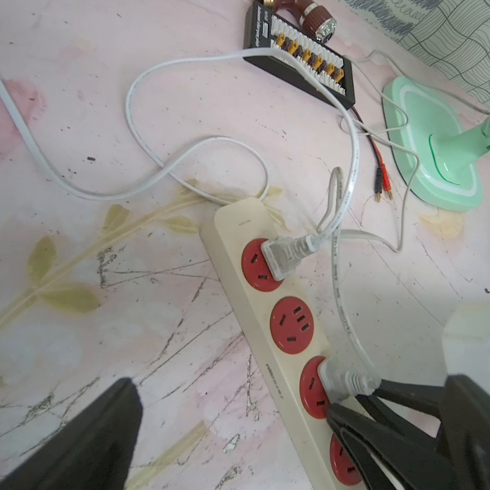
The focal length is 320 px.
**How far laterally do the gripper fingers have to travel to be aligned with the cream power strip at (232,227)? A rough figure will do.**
left: 4cm

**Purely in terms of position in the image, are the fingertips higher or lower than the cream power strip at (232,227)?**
lower

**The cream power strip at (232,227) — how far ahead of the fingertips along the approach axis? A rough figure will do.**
14cm

